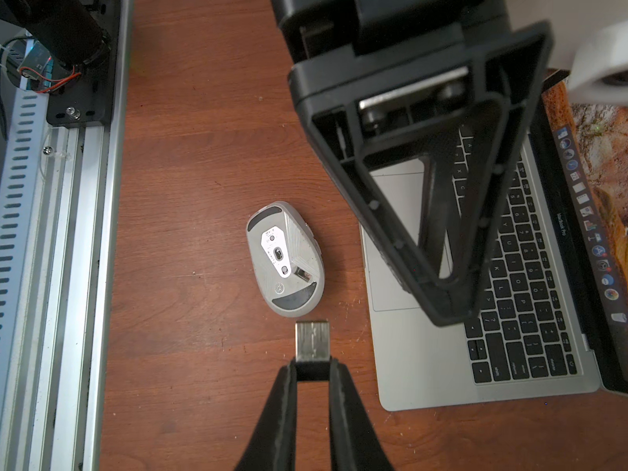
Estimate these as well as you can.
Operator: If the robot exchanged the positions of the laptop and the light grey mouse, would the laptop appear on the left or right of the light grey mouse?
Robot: left
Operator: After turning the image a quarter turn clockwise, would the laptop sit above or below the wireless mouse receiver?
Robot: below
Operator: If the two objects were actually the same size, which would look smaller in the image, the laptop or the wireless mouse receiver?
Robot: the laptop
